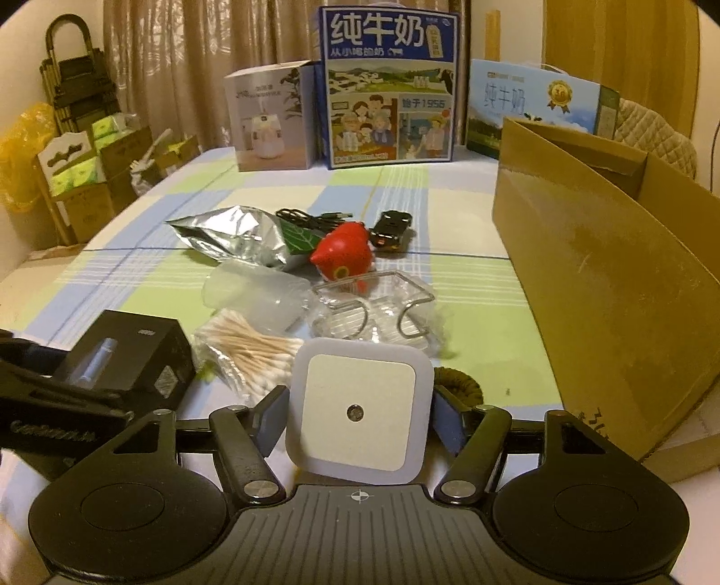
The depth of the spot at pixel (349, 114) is 45.5 cm.
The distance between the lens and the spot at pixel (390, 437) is 12.3 cm.
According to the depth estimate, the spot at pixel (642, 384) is 10.1 cm from the camera.
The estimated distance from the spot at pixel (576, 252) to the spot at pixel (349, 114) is 41.7 cm.
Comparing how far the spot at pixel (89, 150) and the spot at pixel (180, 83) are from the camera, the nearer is the spot at pixel (89, 150).
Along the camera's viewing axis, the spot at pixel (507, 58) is 67.5 cm out.
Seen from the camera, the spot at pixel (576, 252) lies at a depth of 16.8 cm.
